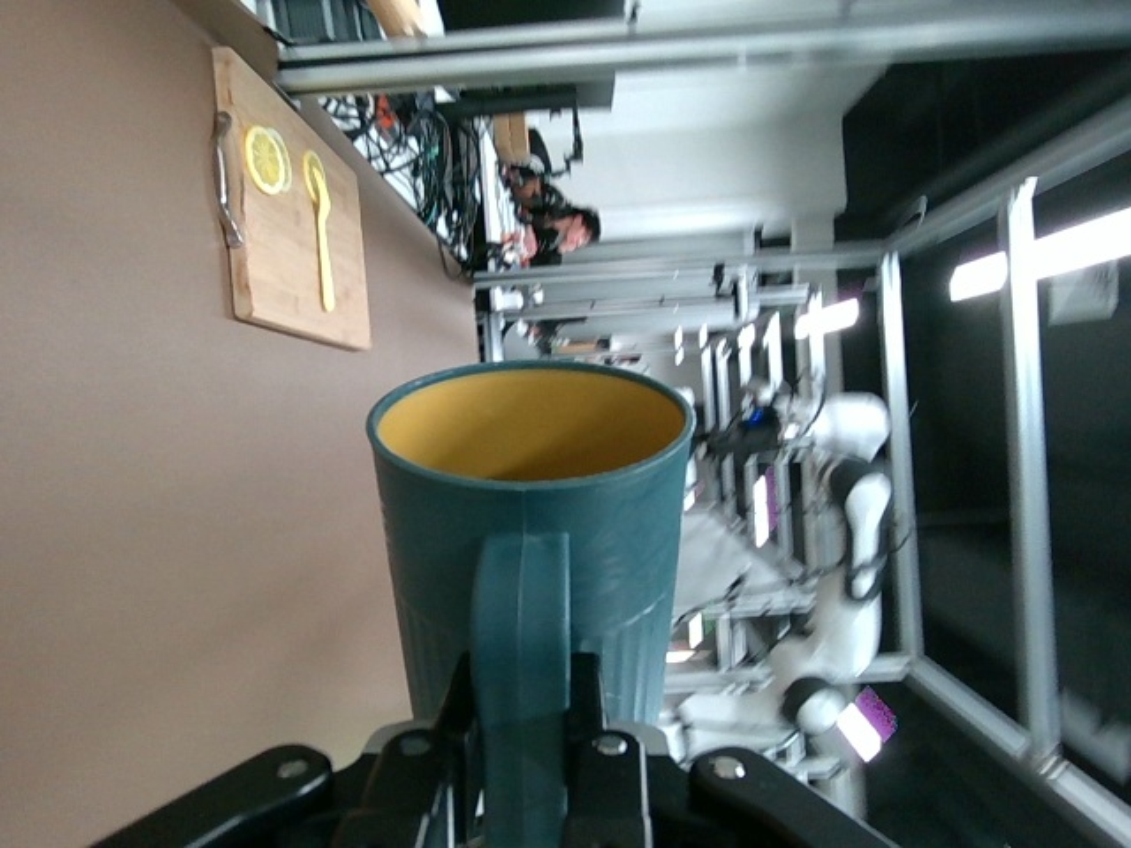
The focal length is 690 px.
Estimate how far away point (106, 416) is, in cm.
43.2
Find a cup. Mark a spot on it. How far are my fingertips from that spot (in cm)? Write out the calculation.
Where the fingertips would meet: at (528, 690), depth ≈ 16.4 cm
Cup: at (516, 583), depth ≈ 12.2 cm
Forward = object depth - fingertip depth = 12.2 - 16.4 = -4.2 cm
Right of the fingertips ≈ 0.1 cm
Down from the fingertips ≈ -3.5 cm
Total distance = √(forward² + right² + down²) = √((-4.2)² + 0.1² + (-3.5)²) = 5.5 cm
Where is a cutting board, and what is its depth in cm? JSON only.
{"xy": [276, 278], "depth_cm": 65.2}
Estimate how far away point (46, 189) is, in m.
0.40
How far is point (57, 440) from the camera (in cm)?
38.9
